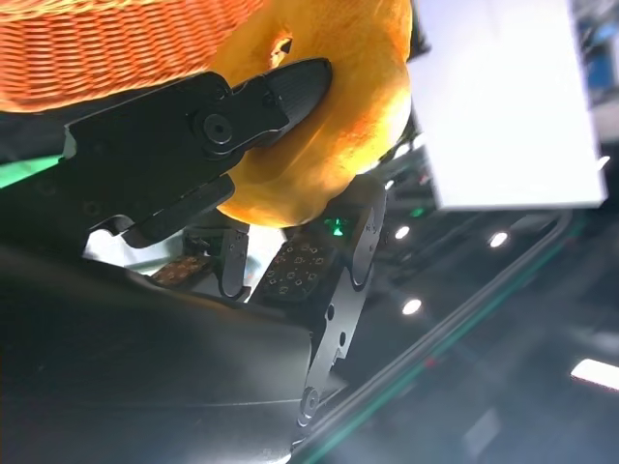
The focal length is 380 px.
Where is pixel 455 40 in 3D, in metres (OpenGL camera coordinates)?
(0.791, 1.067, -2.084)

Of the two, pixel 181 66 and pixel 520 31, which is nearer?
pixel 181 66

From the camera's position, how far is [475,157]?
230.3 cm

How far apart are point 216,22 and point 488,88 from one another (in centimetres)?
204.0

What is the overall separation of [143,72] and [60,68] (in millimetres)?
71

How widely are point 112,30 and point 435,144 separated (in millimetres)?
2429

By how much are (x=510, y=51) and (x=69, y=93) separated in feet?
6.86

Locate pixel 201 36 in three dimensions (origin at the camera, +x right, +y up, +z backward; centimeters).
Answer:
(-11.7, 20.3, -39.0)

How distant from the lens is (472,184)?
2.42 metres

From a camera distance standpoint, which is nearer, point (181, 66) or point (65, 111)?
point (181, 66)

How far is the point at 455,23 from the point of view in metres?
2.04

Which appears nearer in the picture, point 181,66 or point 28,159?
point 181,66

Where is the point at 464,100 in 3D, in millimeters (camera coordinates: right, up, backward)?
(885, 766, -2188)

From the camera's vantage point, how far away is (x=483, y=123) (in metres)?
2.16

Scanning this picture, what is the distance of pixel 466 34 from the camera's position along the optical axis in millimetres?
2009

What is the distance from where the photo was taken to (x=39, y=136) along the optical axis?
2.113 feet

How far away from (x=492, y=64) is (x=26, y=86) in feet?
7.11

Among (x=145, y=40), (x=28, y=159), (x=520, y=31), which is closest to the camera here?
(x=145, y=40)

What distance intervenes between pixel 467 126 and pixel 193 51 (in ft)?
7.17

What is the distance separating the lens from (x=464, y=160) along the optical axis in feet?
7.82

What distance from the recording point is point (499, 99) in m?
2.02

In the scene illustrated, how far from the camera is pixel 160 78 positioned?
38.2cm

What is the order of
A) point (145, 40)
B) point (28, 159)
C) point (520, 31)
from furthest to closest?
point (520, 31)
point (28, 159)
point (145, 40)
